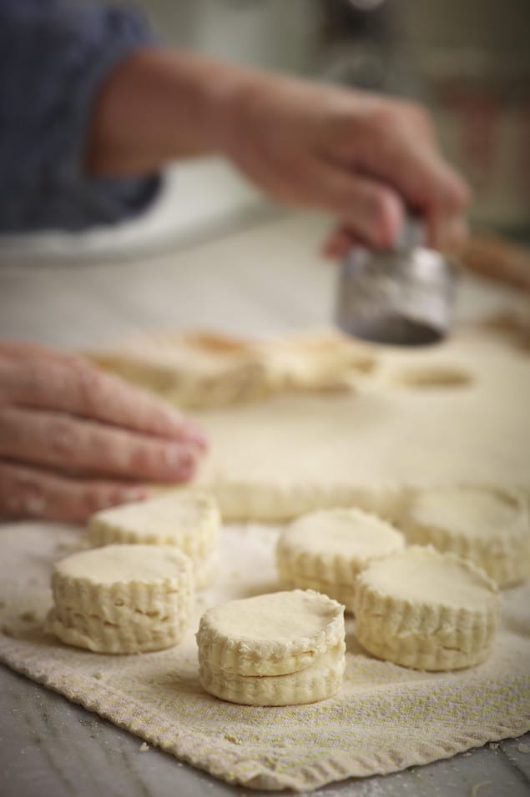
**Question:** What's the z-distance of the stack of biscuit dough at (122, 599) from the camera? Reply in plain English.
**Answer:** The stack of biscuit dough at (122, 599) sits about 25.2 in away.

**Question:** What's the z-distance of the metal biscuit cutter at (397, 292) from the camera? Reply in plain English.
**Answer:** The metal biscuit cutter at (397, 292) sits about 32.8 in away.

**Question:** What's the z-distance of the unbaked biscuit at (272, 648) from the camera? Reply in plain English.
**Answer:** The unbaked biscuit at (272, 648) sits about 23.7 in away.

